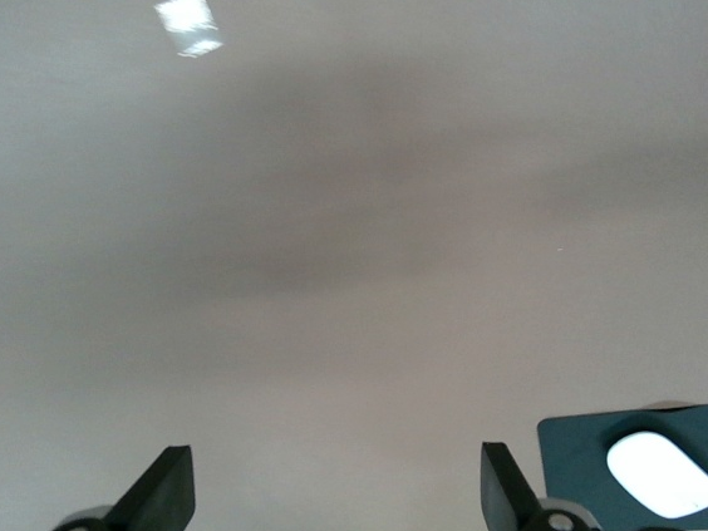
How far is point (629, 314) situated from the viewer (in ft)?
1.136

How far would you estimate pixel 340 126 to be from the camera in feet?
1.030

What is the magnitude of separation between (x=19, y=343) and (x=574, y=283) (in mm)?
482

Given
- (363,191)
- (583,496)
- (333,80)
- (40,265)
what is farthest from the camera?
(583,496)

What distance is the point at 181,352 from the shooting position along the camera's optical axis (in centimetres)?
42.9

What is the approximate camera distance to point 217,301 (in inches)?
15.60

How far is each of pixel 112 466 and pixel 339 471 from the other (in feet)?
0.815

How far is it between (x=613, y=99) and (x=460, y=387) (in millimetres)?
242

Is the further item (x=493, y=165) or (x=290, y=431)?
(x=290, y=431)

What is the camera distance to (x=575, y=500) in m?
0.447

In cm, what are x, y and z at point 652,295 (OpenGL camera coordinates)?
(21.2, -2.1, -33.7)

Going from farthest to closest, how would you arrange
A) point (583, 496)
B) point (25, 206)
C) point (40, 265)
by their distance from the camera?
point (583, 496) → point (40, 265) → point (25, 206)

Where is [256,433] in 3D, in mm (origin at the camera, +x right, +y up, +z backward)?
(-93, -160, -465)

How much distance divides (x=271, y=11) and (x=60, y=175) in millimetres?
201

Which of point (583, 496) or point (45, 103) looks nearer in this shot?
point (45, 103)

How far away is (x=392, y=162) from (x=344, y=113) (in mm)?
44

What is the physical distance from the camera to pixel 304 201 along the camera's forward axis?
0.343 meters

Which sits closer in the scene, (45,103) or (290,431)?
(45,103)

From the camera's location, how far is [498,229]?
33.1 cm

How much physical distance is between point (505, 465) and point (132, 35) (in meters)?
0.320

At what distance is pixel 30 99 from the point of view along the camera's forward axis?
33.9cm

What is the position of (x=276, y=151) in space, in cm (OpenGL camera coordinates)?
(-5.2, 7.7, -32.9)

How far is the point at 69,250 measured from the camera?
0.394 m
